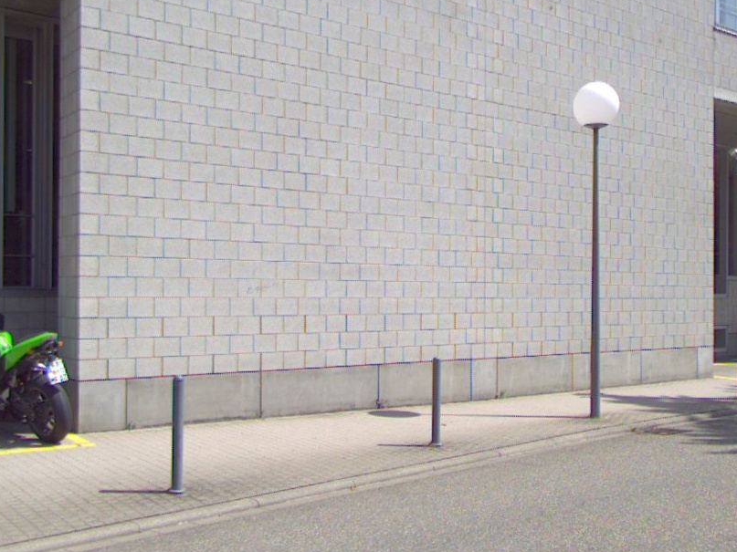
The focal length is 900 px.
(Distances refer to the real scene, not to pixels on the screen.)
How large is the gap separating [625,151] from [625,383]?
3.60 meters

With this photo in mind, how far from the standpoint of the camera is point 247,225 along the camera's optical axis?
1010 cm

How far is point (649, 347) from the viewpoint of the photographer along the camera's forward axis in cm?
1481

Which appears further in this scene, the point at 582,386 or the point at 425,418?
the point at 582,386

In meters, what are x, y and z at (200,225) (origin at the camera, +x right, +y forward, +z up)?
(-1.83, 9.74, 0.52)

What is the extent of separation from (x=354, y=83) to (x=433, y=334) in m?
3.26

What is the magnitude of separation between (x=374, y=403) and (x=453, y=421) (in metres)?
1.47

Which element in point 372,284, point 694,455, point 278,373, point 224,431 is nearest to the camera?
point 694,455

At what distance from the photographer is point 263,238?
10.2 meters

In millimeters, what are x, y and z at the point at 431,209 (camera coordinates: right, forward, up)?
(822, 11811, 845)

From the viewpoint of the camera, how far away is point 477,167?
1239 cm

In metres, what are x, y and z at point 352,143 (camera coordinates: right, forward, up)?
(-0.19, 11.03, 1.55)

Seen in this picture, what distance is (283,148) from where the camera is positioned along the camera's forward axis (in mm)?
10417

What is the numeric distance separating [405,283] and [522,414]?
2.30 meters

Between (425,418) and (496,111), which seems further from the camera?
(496,111)

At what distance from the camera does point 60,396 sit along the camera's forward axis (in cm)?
871

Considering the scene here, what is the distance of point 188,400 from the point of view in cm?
965

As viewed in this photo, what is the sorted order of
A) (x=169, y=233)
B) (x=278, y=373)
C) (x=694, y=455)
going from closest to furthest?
(x=694, y=455)
(x=169, y=233)
(x=278, y=373)

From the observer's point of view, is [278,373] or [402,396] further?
[402,396]

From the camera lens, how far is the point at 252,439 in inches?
333

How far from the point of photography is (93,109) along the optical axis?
9049 millimetres

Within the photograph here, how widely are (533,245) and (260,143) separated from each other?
4.74 meters

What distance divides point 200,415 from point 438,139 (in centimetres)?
473
